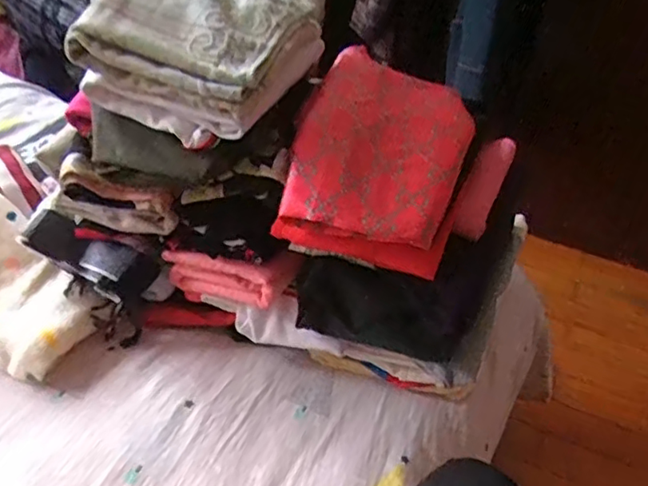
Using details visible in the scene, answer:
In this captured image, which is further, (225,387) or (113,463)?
(225,387)

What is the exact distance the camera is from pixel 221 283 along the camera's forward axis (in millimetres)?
716

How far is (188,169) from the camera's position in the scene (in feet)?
2.061

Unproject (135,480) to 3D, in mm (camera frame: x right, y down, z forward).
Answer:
(-185, 233, 605)

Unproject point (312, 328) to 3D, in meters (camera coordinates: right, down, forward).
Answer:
(-0.013, 0.101, 0.712)

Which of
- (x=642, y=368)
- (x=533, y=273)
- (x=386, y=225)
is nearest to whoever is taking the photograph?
(x=386, y=225)

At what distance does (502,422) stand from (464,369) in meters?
0.205

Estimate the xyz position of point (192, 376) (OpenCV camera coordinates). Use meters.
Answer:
(-0.152, 0.154, 0.710)

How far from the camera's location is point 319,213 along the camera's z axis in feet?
1.915

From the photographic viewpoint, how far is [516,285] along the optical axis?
104.3cm

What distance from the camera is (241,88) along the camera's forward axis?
55.9 cm

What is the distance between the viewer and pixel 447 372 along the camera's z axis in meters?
0.665

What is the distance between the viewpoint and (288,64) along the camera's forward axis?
0.614 meters

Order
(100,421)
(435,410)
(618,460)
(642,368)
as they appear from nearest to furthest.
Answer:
(100,421) < (435,410) < (618,460) < (642,368)

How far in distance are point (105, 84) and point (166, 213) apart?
145 millimetres

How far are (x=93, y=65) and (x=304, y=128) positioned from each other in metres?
0.211

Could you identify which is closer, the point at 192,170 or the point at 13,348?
the point at 192,170

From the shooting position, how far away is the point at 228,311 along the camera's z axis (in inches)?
29.94

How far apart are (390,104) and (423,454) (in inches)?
16.00

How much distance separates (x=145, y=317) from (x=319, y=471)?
302 mm

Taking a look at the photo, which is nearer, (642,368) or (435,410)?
(435,410)

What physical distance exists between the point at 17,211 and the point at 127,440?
0.350 m

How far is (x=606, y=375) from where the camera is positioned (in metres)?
1.396
